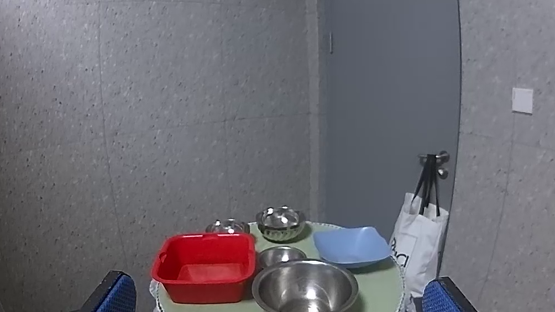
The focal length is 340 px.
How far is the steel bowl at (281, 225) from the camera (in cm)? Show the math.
Physical size ≈ 13.6 cm
Edge pixels: (258, 225), (306, 223)
Size in the image = √((306 - 258)² + (225 - 223)²) = 48 px
Depth = focal length × physical size / size in the image = 340 × 13.6 / 48 = 96.3 cm
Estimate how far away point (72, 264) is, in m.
1.44
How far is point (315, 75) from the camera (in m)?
1.99
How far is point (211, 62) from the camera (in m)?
1.62
